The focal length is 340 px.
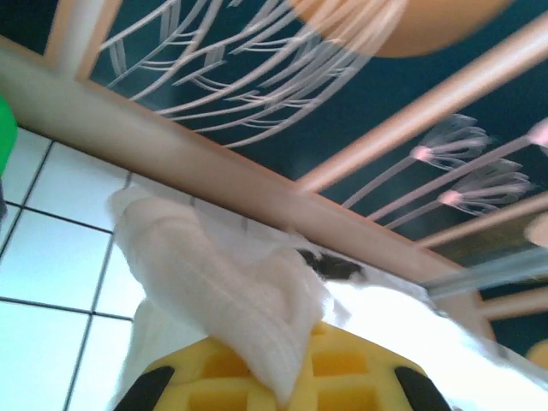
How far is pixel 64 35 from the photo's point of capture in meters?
0.321

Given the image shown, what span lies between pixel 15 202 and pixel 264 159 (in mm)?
301

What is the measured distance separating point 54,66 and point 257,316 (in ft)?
1.287

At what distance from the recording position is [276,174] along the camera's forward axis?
0.511 m

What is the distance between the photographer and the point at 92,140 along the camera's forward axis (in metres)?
0.438

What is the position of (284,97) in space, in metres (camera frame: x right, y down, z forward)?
(0.014, -0.127, 0.389)

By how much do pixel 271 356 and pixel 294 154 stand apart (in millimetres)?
421

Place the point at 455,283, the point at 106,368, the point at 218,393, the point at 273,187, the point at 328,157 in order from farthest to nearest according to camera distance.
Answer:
1. the point at 455,283
2. the point at 273,187
3. the point at 328,157
4. the point at 106,368
5. the point at 218,393

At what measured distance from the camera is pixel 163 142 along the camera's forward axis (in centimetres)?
44.6

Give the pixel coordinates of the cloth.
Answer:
(214, 283)

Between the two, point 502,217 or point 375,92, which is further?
point 502,217

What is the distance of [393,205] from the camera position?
1.946ft

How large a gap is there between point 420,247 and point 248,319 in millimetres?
751

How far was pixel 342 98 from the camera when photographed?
0.393 metres

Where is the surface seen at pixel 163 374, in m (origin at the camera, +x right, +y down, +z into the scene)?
(-0.020, 0.031, 0.062)

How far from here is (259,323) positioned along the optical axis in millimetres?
73

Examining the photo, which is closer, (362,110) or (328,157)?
(362,110)

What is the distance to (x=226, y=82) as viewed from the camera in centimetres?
37.1
